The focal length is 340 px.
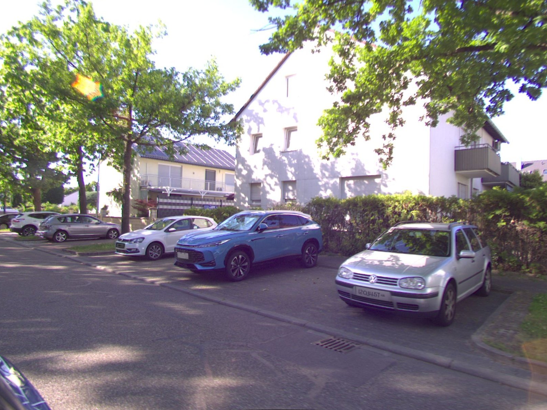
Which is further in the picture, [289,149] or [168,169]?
[168,169]

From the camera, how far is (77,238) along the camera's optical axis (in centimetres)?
1869

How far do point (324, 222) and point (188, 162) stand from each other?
22576 mm

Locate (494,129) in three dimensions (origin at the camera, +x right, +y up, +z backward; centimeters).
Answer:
(1301, 431, -1975)

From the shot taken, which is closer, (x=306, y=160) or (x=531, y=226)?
(x=531, y=226)

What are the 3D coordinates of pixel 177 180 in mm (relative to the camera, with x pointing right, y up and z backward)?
(-9024, 2251, -32303)

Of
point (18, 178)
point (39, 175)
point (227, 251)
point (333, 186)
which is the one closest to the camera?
point (227, 251)

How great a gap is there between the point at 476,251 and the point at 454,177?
1064 cm

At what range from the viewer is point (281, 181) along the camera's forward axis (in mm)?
17776

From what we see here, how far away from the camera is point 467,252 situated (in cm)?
539

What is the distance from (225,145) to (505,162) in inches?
619

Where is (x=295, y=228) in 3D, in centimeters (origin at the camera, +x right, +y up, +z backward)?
(62, -64, -969)

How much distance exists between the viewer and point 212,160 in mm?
36178

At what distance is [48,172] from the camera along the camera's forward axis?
26.6 metres

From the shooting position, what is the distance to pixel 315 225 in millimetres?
10476

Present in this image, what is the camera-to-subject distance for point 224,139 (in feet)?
49.5

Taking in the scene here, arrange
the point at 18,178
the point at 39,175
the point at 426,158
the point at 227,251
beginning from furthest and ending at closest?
the point at 18,178 → the point at 39,175 → the point at 426,158 → the point at 227,251

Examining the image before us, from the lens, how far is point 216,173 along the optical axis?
116 feet

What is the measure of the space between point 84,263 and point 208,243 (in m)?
5.92

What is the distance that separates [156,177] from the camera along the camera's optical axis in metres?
30.7

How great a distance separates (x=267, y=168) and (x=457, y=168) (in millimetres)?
9264

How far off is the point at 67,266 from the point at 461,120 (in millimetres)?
12834
